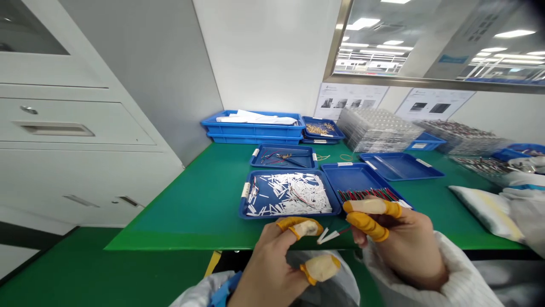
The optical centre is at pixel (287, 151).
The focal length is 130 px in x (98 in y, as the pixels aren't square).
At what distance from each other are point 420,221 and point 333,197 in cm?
20.4

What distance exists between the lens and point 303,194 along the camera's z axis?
1.104ft

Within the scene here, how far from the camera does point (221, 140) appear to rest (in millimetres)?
539

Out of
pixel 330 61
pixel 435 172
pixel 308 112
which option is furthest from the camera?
pixel 308 112

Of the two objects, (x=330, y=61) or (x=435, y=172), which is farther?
(x=330, y=61)

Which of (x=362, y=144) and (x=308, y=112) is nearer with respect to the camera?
(x=362, y=144)

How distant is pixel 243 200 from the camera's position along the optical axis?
0.980ft

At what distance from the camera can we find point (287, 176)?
1.296 feet

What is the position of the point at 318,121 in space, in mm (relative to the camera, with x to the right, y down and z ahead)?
(156, -200, 679)

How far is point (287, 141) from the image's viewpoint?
21.60 inches

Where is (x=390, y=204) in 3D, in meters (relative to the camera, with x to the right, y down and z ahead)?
(0.104, 0.072, 0.136)

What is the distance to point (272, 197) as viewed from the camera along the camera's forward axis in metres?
0.330

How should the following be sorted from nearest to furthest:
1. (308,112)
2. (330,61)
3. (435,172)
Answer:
(435,172) → (330,61) → (308,112)

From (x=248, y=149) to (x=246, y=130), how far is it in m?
0.092

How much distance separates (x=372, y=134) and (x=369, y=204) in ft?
1.439

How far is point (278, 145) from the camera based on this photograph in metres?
0.538

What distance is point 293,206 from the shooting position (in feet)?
1.006

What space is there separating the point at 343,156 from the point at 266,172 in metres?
0.306

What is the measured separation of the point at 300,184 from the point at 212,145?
401 millimetres

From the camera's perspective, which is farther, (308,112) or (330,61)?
(308,112)

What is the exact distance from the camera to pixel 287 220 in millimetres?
174

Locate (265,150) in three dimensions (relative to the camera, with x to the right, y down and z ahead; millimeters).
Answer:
(-88, -4, 516)

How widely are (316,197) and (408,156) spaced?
1.549 feet
